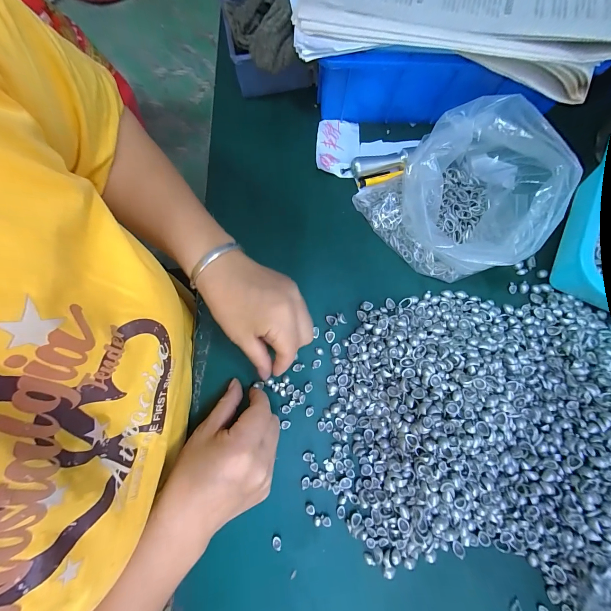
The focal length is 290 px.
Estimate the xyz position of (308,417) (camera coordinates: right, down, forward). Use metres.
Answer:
(0.003, 0.112, 0.289)

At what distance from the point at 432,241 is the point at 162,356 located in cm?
27.8

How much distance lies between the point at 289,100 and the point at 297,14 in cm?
10.5

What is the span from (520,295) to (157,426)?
14.71 inches

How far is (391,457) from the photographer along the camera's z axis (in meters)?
0.27

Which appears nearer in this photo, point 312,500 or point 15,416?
point 15,416

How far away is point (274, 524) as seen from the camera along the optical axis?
274 mm

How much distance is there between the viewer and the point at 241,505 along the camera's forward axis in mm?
226

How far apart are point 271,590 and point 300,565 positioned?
34 millimetres

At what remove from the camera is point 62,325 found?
134 mm

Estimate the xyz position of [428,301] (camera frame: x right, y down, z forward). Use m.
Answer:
(0.134, -0.005, 0.315)

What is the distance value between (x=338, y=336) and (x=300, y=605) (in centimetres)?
24.5

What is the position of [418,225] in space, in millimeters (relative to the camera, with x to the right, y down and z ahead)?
(121, -86, 308)

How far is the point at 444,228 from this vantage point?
306mm

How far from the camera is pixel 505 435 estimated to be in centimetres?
26.5

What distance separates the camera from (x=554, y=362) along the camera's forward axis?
289mm

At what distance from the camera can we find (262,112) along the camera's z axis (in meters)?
0.36

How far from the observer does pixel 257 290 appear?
22.8 centimetres

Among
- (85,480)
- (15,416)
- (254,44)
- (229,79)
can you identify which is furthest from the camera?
(229,79)

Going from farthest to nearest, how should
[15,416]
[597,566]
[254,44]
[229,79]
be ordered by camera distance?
[229,79]
[254,44]
[597,566]
[15,416]

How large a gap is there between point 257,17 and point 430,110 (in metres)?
0.22

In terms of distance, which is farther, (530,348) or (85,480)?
(530,348)

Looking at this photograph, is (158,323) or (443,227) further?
(443,227)
